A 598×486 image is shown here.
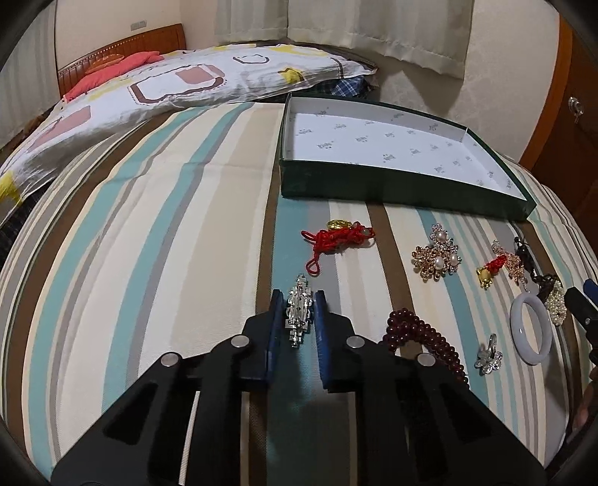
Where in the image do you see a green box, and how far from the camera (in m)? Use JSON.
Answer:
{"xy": [373, 192], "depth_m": 0.183}

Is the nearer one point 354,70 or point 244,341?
point 244,341

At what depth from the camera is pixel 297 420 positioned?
88 mm

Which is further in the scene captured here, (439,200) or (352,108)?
(352,108)

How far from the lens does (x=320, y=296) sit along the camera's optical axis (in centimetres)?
12.0

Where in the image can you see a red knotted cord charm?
(340, 237)

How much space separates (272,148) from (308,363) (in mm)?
216

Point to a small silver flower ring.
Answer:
[487,357]

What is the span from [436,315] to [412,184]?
10.8cm

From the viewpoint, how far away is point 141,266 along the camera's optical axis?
13.5 centimetres

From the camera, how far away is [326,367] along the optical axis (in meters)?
0.065

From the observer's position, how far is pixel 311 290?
0.136 metres

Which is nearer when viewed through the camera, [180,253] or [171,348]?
[171,348]

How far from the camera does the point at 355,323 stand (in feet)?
0.405

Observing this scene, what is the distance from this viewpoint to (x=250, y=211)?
175 millimetres

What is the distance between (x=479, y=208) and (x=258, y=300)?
23.7 cm

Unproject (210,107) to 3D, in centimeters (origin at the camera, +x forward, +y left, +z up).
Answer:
(37.2, 17.3, 26.2)

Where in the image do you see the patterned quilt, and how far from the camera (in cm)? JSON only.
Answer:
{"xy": [168, 86], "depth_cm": 41.6}

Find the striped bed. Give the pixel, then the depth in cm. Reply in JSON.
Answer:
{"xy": [149, 243], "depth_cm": 14.8}

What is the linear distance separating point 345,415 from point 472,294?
0.130 metres

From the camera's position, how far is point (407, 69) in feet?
2.203

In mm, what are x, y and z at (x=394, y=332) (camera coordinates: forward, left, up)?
(114, -53, -51)

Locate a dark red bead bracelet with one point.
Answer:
(422,336)
